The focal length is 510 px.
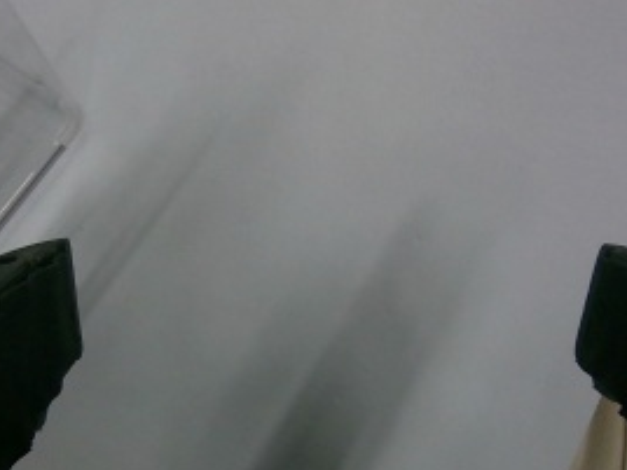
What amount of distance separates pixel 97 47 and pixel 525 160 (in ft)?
0.51

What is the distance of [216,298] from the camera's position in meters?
0.16

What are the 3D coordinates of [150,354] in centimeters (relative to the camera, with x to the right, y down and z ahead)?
(-5.0, 3.7, 15.2)

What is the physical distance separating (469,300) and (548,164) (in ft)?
0.19

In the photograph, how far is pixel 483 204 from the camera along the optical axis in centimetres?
17.9

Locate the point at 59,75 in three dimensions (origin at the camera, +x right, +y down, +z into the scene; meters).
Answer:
(-0.088, -0.055, 0.170)

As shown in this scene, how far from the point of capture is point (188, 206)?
0.17m

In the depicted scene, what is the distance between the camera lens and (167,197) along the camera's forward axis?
0.16 meters

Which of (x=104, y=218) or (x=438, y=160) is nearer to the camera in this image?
(x=104, y=218)

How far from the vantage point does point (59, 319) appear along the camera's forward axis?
0.08 m

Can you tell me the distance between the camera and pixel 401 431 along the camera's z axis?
157 mm

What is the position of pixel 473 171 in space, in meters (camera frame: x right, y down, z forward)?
(0.056, -0.022, 0.182)

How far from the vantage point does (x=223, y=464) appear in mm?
148

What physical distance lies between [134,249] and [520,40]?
0.16 metres

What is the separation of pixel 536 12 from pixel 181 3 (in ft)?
0.44

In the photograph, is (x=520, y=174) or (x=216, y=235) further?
(x=520, y=174)

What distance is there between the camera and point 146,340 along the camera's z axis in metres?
0.15

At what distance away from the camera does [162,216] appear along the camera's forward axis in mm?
163

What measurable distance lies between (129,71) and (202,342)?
0.10 metres

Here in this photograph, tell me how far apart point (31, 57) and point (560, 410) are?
21.2cm
